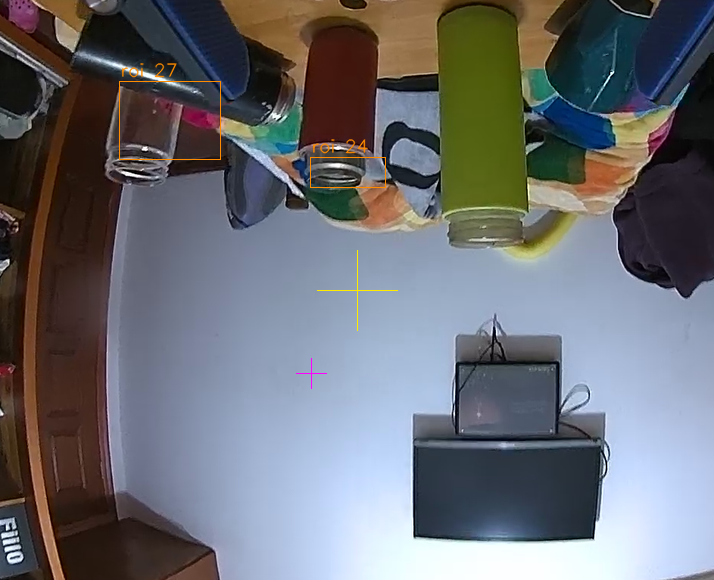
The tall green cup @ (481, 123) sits 293 millimeters from the camera.
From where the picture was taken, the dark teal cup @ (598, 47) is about 252 millimeters away.
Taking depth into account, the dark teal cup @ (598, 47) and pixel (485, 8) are 93 millimeters apart.
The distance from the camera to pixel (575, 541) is 1528 millimeters.
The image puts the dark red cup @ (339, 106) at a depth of 335 millimeters.
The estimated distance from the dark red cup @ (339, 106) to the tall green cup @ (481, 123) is 110 millimeters.
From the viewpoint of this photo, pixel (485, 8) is 292 millimeters away.
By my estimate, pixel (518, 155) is 294 millimeters from the camera.
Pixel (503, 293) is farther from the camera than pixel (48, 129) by 444 millimeters.
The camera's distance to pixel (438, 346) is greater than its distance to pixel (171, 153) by 1459 millimeters.
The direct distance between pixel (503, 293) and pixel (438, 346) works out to 336 millimeters.
